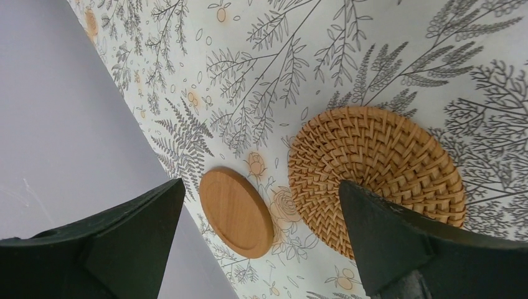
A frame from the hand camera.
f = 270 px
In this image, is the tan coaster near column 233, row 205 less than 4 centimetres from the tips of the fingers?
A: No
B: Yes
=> A
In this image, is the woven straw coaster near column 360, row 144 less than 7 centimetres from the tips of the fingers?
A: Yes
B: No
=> A
